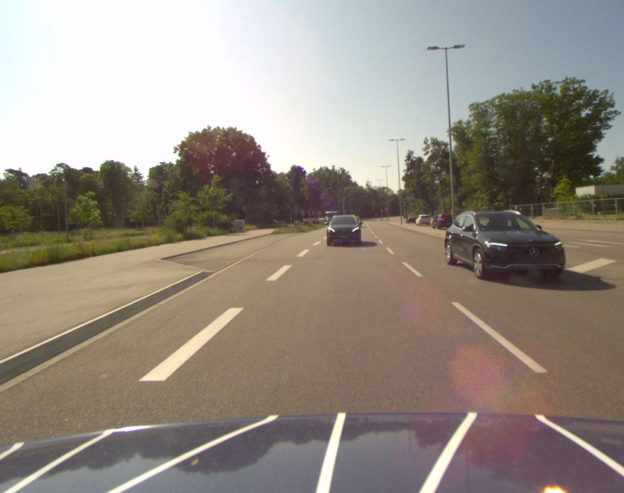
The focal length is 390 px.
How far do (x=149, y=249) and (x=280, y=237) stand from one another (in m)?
10.7

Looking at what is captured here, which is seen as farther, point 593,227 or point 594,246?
point 593,227

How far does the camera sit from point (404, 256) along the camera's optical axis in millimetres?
15317

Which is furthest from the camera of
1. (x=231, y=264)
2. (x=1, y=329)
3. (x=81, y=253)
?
(x=81, y=253)

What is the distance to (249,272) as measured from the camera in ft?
40.3

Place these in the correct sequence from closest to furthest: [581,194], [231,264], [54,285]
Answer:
[54,285]
[231,264]
[581,194]

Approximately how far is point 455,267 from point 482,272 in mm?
1135

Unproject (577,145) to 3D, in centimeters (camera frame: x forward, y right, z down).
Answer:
(6474, 4796, -1816)

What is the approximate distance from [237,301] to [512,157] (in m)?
68.5

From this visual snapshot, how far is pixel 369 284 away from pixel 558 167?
7679 centimetres

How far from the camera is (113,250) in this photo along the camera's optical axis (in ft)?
69.8

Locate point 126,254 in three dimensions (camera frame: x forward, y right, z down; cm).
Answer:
(2096, -947, 33)

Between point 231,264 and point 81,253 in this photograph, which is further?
point 81,253

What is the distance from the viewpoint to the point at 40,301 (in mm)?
8728

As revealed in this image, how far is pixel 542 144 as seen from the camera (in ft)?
227

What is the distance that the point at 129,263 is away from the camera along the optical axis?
52.8 feet

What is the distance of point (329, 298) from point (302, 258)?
8102 millimetres

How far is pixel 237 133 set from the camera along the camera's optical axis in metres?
73.7

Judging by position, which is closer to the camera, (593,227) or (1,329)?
(1,329)

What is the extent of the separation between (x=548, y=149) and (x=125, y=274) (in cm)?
7861

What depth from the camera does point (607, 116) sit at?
208 feet

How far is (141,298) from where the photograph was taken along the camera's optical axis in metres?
8.12

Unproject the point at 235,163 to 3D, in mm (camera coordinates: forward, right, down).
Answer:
(69893, -13326, -15084)
